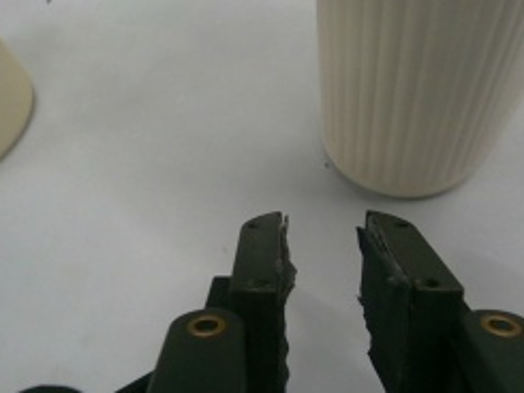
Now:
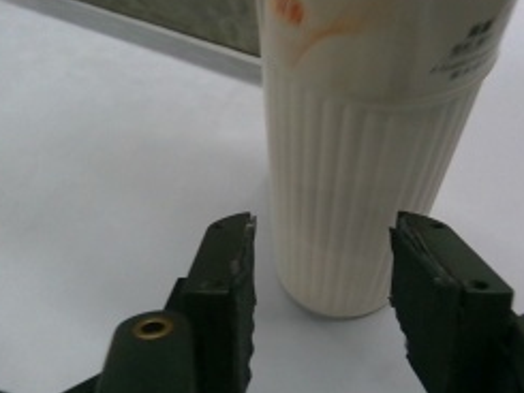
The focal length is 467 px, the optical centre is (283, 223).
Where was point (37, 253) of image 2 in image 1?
[139, 125]
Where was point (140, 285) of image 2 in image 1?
[258, 162]
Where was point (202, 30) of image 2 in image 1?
out of view
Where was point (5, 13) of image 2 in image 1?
out of view
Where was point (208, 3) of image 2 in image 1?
out of view
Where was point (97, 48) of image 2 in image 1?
out of view
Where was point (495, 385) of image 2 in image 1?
on the gripper
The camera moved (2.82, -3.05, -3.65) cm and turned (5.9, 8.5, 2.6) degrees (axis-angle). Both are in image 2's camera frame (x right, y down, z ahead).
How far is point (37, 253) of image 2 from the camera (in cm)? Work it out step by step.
In image 1: (139, 125)
Lens distortion: small
Corrected for the turn = (139, 125) rotated by (-5.9, -8.5, -2.6) degrees = (58, 179)
Shift in y = 179 - 253 = -74 px
Pixels from centre = 179 - 223 = -44 px
Depth = (focal length · move down - pixels from centre · move ahead) / shift = (467 · (-3.05) - (-44) · (-3.65)) / (-74) = (-1424.35 - 160.6) / (-74) = -1584.95 / (-74) = 21.4 cm
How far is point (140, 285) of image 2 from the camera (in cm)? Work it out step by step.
In image 1: (258, 162)
Lens distortion: small
Corrected for the turn = (258, 162) rotated by (-5.9, -8.5, -2.6) degrees = (186, 213)
Shift in y = 213 - 285 = -72 px
Pixels from centre = 213 - 223 = -10 px
Depth = (focal length · move down - pixels from centre · move ahead) / shift = (467 · (-3.05) - (-10) · (-3.65)) / (-72) = (-1424.35 - 36.5) / (-72) = -1460.85 / (-72) = 20.3 cm
